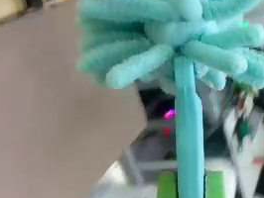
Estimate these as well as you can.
Quick one: depth of the point at <10, 86> in cm? 67.2 cm
How far back from the point at <242, 64> is the point at <239, 121> along the optical axis in cm? 197.5 cm
Which lies at a shorter distance from the camera: the point at <148, 156> or the point at <191, 142>? the point at <191, 142>
Check whether the distance from the camera to the point at <184, 41> is below 6 cm. no
From the viewpoint of this shot, is the point at <193, 24> under 30 cm away? yes
